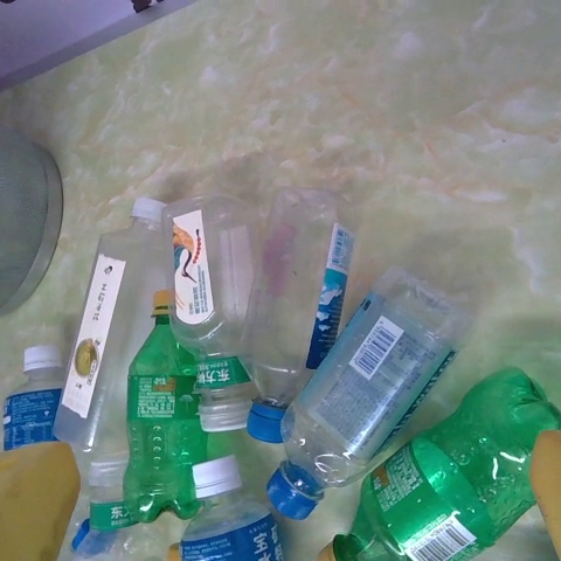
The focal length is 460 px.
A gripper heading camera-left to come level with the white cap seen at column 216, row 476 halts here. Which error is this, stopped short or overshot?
Stopped short
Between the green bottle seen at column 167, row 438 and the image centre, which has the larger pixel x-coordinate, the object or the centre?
The centre
